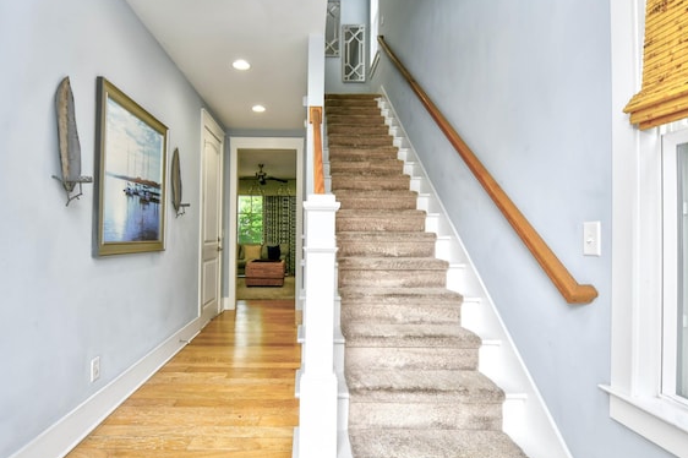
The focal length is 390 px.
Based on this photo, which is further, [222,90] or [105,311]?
[222,90]

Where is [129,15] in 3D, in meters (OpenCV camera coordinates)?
(-1.38, -1.37, 2.42)

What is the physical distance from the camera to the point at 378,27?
5612mm

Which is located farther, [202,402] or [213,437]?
[202,402]

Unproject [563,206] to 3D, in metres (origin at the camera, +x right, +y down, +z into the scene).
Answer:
(0.89, -0.09, 1.60)

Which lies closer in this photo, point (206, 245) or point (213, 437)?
point (213, 437)

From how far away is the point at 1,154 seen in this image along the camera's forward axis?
142 cm

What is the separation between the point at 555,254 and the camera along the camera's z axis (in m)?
1.64

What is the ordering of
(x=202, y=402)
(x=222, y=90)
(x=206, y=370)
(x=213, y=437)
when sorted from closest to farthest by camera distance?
(x=213, y=437), (x=202, y=402), (x=206, y=370), (x=222, y=90)

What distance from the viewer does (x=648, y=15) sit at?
121 cm

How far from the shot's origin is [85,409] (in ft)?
6.48

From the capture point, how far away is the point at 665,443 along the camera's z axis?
1150mm

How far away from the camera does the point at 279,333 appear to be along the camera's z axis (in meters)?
4.04

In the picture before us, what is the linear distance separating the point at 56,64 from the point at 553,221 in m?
2.33

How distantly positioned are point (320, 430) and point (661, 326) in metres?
1.26

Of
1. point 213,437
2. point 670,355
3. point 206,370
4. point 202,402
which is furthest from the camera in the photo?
point 206,370

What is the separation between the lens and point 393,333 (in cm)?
213

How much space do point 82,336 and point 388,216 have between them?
6.91 ft

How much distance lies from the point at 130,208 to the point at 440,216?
2.16 m

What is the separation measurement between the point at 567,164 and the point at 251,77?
2.88m

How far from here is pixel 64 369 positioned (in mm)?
1815

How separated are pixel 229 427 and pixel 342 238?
4.50ft

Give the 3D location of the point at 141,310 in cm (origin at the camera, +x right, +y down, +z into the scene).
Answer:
(-143, 57, 269)
